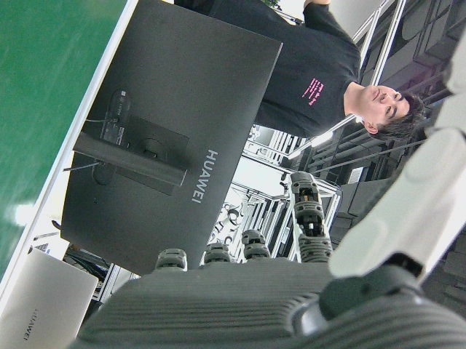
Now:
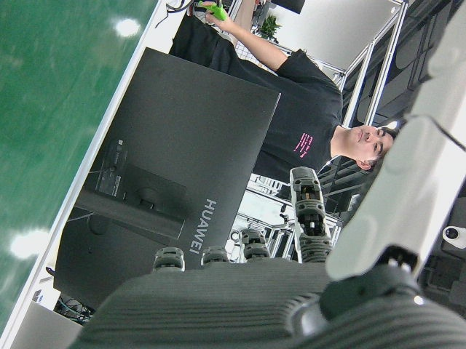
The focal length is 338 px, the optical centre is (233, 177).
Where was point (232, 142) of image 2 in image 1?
[234, 92]
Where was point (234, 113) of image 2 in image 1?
[236, 62]
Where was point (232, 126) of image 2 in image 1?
[234, 76]
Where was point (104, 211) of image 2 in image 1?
[109, 158]
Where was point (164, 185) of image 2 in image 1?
[167, 135]
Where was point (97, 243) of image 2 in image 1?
[102, 194]
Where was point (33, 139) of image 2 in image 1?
[47, 33]
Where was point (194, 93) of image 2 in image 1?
[196, 42]
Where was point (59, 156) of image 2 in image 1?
[70, 63]
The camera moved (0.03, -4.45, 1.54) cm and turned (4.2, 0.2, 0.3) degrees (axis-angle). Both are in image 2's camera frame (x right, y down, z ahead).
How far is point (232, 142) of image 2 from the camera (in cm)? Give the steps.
Match in image 1: (234, 92)
Lens distortion: small
Without the rotation = (234, 92) rotated by (-4.2, -0.2, -0.3) degrees = (232, 118)
Disparity in y = 118 - 142 = -24 px
Pixels from centre = 118 - 177 = -59 px
Depth = (focal length · move down - pixels from centre · move ahead) / disparity = (338 · (-4.45) - (-59) · 1.54) / (-24) = (-1504.1 - (-90.86)) / (-24) = -1413.24 / (-24) = 58.9 cm
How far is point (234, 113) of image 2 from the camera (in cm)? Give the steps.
Match in image 1: (236, 62)
Lens distortion: small
Without the rotation = (236, 62) rotated by (-4.2, -0.2, -0.3) degrees = (234, 89)
Disparity in y = 89 - 113 = -24 px
Pixels from centre = 89 - 177 = -88 px
Depth = (focal length · move down - pixels from centre · move ahead) / disparity = (338 · (-4.45) - (-88) · 1.54) / (-24) = (-1504.1 - (-135.52)) / (-24) = -1368.58 / (-24) = 57.0 cm
